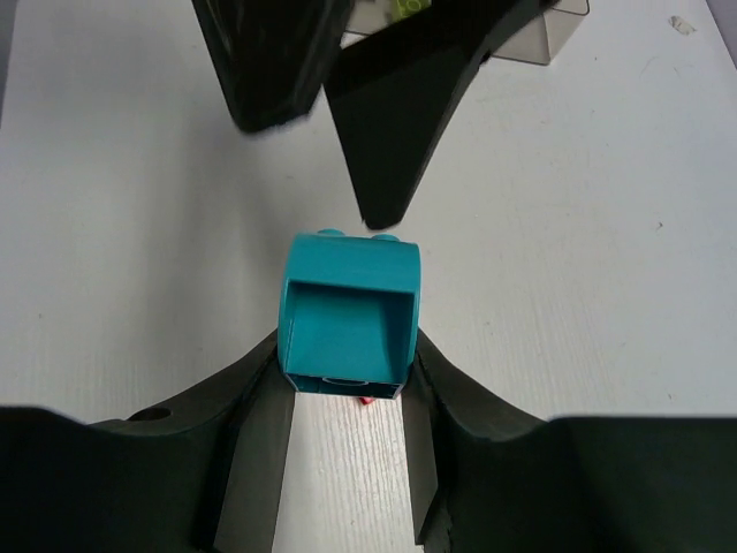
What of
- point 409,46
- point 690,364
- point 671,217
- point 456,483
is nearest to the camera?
point 456,483

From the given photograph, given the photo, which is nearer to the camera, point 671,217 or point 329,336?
point 329,336

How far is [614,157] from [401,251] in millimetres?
400

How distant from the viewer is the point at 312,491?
0.285 meters

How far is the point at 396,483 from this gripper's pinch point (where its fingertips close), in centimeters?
18.8

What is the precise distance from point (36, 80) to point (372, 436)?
0.365 m

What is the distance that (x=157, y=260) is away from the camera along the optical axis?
0.313m

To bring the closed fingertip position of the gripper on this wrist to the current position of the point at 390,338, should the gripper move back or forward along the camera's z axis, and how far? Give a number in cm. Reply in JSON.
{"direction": "back", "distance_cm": 4.2}

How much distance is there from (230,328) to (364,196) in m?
0.180

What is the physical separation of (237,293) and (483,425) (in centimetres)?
27.0

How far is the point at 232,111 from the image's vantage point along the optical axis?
3.21 inches

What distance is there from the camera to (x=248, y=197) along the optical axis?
34.0cm

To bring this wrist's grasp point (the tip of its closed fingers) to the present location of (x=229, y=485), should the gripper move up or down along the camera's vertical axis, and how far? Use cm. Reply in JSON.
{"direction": "down", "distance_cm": 1.7}

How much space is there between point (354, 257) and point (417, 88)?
9.1 centimetres

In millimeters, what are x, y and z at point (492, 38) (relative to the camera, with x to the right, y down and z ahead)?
(46, -91, 166)

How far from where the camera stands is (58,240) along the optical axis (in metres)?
0.306

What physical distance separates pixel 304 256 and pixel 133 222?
265 mm

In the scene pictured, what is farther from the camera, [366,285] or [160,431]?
[366,285]

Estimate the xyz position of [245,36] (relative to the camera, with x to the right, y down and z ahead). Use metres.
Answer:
(-0.022, -0.044, 0.080)

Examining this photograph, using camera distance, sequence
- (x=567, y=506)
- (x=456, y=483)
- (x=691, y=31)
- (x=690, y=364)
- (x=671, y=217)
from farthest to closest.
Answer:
(x=691, y=31)
(x=671, y=217)
(x=690, y=364)
(x=456, y=483)
(x=567, y=506)

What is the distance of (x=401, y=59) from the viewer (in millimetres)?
168

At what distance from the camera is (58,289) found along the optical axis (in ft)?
0.970

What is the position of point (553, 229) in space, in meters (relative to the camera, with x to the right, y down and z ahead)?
(0.157, -0.046, 0.383)

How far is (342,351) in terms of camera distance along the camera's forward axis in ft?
0.352

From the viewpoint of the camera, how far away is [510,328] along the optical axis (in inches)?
13.62

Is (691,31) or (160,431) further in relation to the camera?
(691,31)

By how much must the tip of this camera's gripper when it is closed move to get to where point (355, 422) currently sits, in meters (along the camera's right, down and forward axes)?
(-0.003, 0.077, 0.154)
